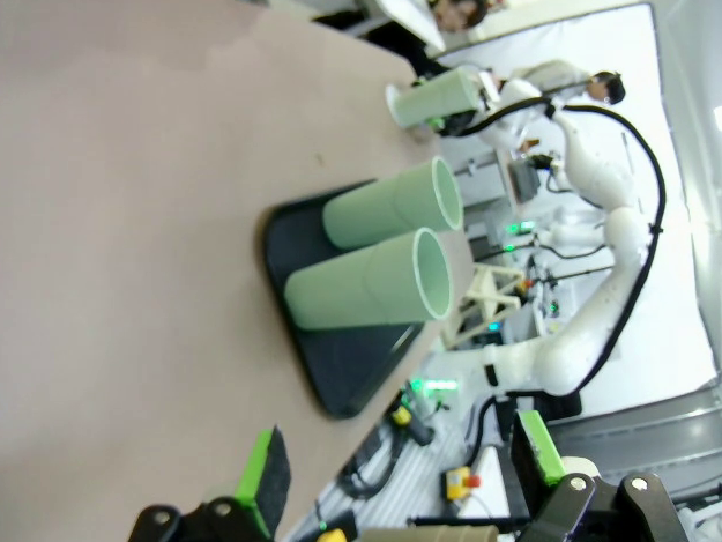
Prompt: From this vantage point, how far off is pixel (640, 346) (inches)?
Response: ~120.7 inches

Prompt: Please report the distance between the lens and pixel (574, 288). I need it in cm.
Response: ~247.4 centimeters

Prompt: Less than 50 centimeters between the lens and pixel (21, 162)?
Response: yes

